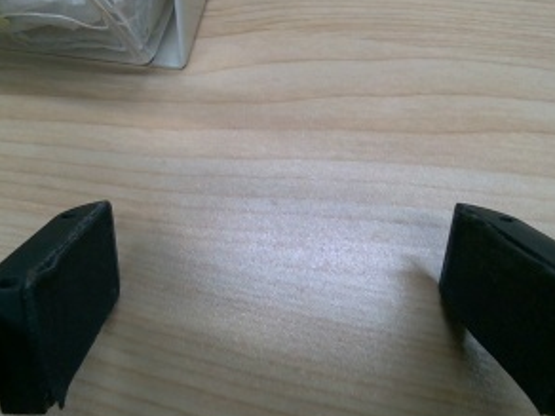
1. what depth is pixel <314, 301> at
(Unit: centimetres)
Roughly 10.1 cm.
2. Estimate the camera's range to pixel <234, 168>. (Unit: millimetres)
It's roughly 117 mm from the lens.
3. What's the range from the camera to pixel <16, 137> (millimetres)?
Roughly 116 mm from the viewpoint.
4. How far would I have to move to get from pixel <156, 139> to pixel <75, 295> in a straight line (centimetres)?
Best guess: 6.1 cm.
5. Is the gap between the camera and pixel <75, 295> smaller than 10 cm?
Yes
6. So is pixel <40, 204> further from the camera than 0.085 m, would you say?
Yes
